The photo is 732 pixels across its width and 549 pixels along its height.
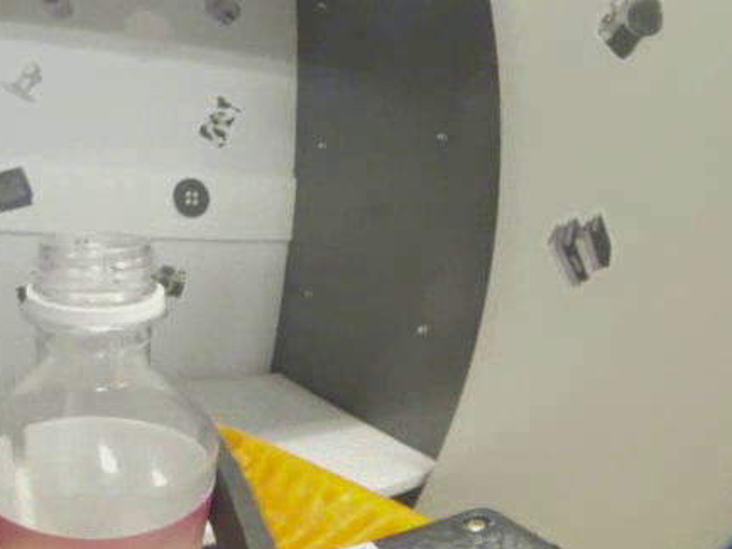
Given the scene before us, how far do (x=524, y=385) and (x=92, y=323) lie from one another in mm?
315

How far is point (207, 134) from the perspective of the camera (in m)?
0.503

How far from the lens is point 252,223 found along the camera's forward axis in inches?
21.87

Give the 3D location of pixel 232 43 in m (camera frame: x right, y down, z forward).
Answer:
(-0.126, -0.274, 0.507)

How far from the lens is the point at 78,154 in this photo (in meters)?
0.420

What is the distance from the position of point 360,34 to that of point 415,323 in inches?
11.78

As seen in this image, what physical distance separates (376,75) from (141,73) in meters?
0.227

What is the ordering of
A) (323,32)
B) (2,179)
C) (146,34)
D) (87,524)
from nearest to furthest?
(87,524)
(2,179)
(146,34)
(323,32)

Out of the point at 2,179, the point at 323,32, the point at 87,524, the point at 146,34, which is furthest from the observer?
the point at 323,32

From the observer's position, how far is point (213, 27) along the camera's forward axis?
49.0cm

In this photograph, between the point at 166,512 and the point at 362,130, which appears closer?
the point at 166,512

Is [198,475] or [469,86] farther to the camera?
[469,86]

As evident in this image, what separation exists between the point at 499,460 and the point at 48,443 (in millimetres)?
329

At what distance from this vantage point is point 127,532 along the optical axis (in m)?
0.100

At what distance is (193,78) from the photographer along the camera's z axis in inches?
19.06

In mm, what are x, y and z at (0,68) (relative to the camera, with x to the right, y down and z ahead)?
(-307, -204, 355)

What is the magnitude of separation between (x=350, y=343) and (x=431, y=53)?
0.964 feet

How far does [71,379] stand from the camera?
3.93 inches

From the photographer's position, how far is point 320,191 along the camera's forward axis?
21.48 inches

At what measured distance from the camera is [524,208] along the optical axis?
13.96 inches

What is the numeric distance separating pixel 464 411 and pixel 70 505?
1.090 ft

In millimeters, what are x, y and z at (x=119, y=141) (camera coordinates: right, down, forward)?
(-225, -140, 444)

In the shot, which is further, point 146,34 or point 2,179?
point 146,34
